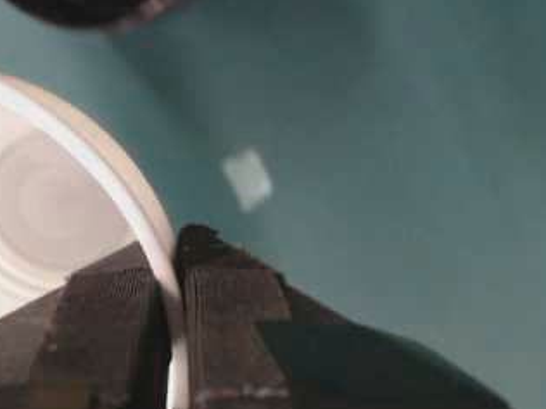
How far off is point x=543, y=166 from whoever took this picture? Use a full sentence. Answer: The distance from the camera to point x=543, y=166 comes out to 35.6 centimetres.
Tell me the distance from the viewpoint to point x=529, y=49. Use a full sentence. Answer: The camera sees point x=529, y=49 at a depth of 35.1 centimetres.
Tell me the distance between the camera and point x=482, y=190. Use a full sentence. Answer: In this image, the depth of point x=482, y=190 is roughly 35.9 centimetres.
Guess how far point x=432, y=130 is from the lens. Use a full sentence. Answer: Seen from the camera, point x=432, y=130 lies at a depth of 35.8 centimetres.
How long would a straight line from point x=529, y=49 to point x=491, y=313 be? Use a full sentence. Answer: In the real scene, point x=529, y=49 and point x=491, y=313 are separated by 8.8 centimetres, point to point.
